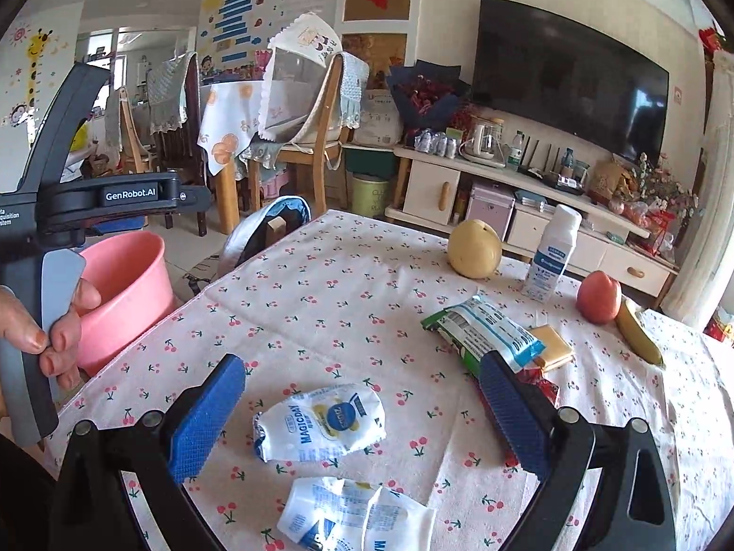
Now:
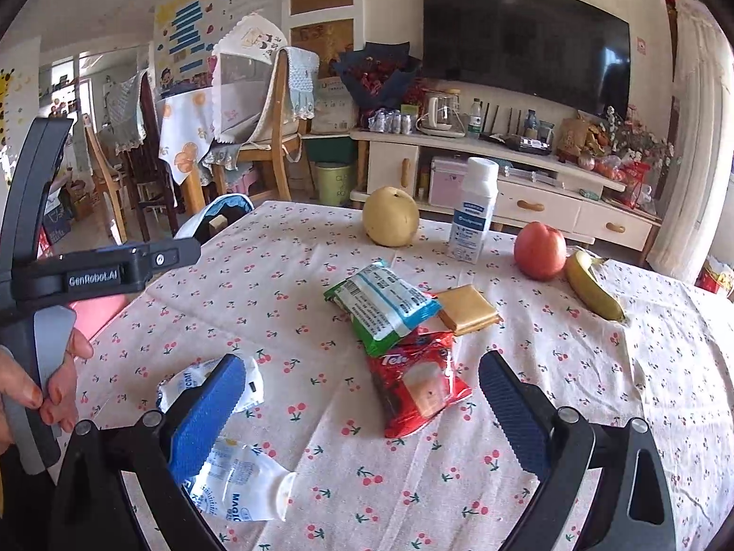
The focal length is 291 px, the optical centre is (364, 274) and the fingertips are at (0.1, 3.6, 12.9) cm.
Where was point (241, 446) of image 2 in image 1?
[376, 488]
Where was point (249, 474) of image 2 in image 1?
[395, 519]
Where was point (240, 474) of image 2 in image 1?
[381, 519]
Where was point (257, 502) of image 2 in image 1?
[407, 546]
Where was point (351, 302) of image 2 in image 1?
[461, 335]
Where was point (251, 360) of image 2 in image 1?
[370, 393]
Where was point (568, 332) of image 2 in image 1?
[622, 373]
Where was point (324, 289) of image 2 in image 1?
[420, 316]
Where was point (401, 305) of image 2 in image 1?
[513, 343]
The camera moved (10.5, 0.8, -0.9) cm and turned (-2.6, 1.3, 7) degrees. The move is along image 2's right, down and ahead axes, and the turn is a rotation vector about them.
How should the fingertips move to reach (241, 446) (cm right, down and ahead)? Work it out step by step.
In image 1: (376, 488)
Lens distortion: too large to triangulate
Depth ~ 16.3 cm
Right of the camera ~ -8.5 cm
Down from the camera ~ 11.9 cm
From the fingertips = (right, down, depth) - fingertips = (-8.5, 11.9, 16.3) - (0.1, 3.6, 12.9) = (-8.6, 8.3, 3.4) cm
Would the fingertips close on that exact spot? no
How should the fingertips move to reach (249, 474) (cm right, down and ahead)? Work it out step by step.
In image 1: (395, 519)
Lens distortion: too large to triangulate
Depth ~ 14.3 cm
Right of the camera ~ -7.3 cm
Down from the camera ~ 12.8 cm
From the fingertips = (right, down, depth) - fingertips = (-7.3, 12.8, 14.3) - (0.1, 3.6, 12.9) = (-7.4, 9.2, 1.4) cm
Would the fingertips close on that exact spot? no
